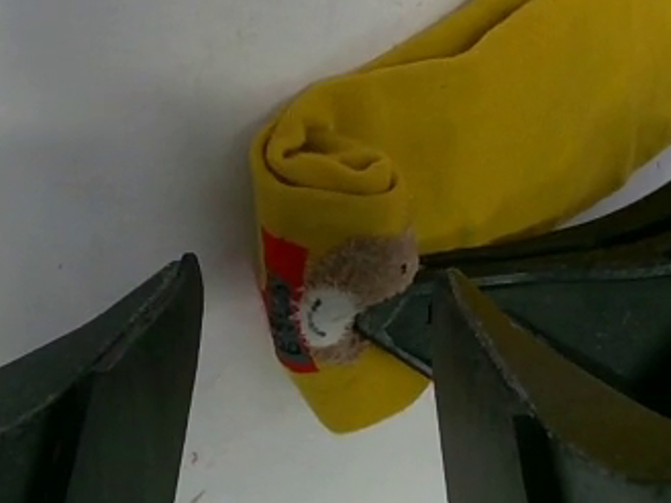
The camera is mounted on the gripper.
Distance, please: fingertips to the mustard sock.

82mm

